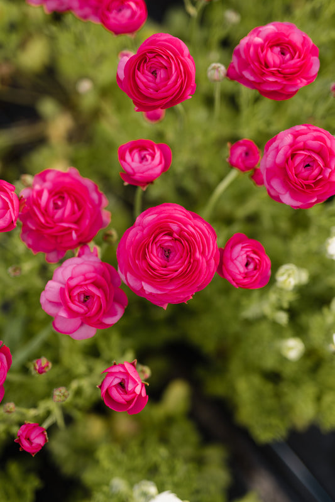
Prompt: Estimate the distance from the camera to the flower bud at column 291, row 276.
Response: Around 13.6 inches

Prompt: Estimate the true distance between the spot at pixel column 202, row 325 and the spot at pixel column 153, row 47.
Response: Around 11.9 inches

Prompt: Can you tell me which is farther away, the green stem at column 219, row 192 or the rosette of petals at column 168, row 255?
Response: The green stem

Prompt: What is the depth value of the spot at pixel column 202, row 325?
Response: Around 19.9 inches

